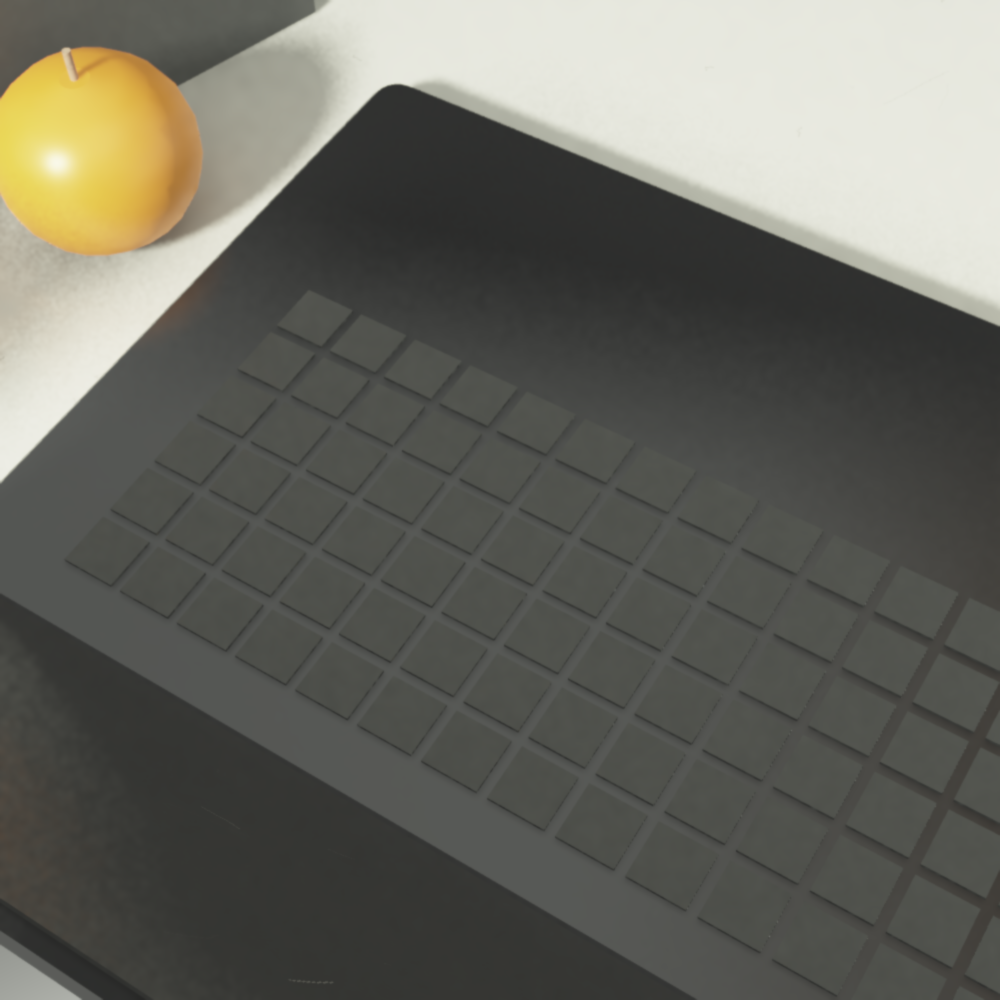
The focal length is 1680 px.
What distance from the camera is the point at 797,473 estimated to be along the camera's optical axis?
45.5 cm

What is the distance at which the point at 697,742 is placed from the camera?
0.410 metres

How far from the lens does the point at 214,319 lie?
19.47 inches

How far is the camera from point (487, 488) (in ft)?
1.492

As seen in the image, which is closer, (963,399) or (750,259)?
(963,399)

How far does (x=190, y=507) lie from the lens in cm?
45.6

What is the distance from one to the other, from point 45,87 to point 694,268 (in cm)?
19.7

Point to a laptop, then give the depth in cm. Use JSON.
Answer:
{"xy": [508, 609], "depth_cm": 43.3}

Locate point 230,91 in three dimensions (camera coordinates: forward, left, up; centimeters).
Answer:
(57.0, 9.1, 13.9)

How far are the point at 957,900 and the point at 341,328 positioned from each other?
0.233 metres

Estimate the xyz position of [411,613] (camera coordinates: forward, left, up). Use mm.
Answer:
(433, 23, -29)

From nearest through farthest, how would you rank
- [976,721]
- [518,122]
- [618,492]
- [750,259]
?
[976,721]
[618,492]
[750,259]
[518,122]

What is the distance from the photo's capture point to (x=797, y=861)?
39.1 centimetres

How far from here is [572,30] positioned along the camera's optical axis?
58.2cm

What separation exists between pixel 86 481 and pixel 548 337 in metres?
0.137

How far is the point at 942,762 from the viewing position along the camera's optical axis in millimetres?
404

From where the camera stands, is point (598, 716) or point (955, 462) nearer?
point (598, 716)

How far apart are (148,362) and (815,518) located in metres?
0.195
